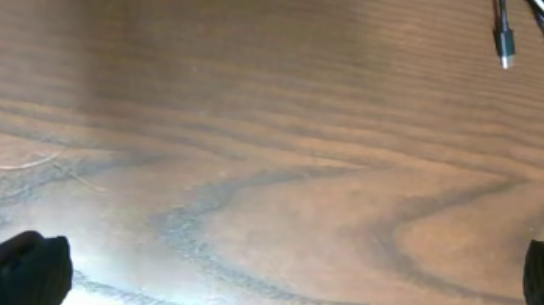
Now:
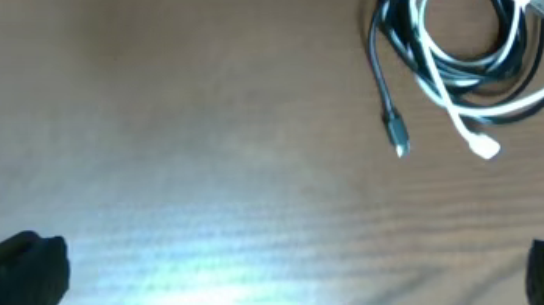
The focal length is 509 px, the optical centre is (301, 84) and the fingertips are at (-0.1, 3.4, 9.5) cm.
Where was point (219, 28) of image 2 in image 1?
out of view
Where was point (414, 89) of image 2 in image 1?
[523, 12]
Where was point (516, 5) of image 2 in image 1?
out of view
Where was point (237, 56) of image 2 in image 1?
out of view
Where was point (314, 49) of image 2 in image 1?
out of view
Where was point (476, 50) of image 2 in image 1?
out of view
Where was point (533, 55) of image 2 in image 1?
out of view
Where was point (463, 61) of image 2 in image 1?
out of view
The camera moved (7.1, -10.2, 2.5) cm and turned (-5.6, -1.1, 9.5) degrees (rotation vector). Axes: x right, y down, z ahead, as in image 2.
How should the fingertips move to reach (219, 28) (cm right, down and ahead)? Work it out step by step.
Same point in image 1: out of view, so can't triangulate
Depth by eye ≈ 25.6 cm
Right of the camera = (x − centre x) × depth ÷ focal length = (219 − 301) × 25.6 ÷ 509 = -4.1 cm
Down from the camera = (y − centre y) × depth ÷ focal length = (28 − 84) × 25.6 ÷ 509 = -2.8 cm
From the fingertips = (right, down, depth) − fingertips = (-4.1, -2.8, 25.6) − (-0.1, 3.4, 9.5) = (-4.0, -6.2, 16.1) cm
Between the fingers? no
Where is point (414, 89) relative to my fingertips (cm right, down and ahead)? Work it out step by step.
Same point in image 1: (523, 12)
Lens distortion: small
Corrected for the turn = (523, 12) rotated by (5.6, 1.1, -9.5) degrees = (520, -78)
Disparity in y = -78 − 89 = -167 px
Pixels from centre = -78 − 84 = -162 px
Depth = (focal length × move down − pixels from centre × move ahead) ÷ disparity = (509 × (-10.2) − (-162) × 2.5) ÷ (-167) = (-5191.8 − (-405)) ÷ (-167) = -4786.8 ÷ (-167) = 28.7 cm
Right of the camera = (x − centre x) × depth ÷ focal length = (414 − 301) × 28.7 ÷ 509 = 6.4 cm
Down from the camera = (y − centre y) × depth ÷ focal length = (89 − 84) × 28.7 ÷ 509 = 0.3 cm
From the fingertips = (right, down, depth) − fingertips = (6.4, 0.3, 28.7) − (-0.1, 3.4, 9.5) = (6.5, -3.1, 19.2) cm
Between the fingers? no
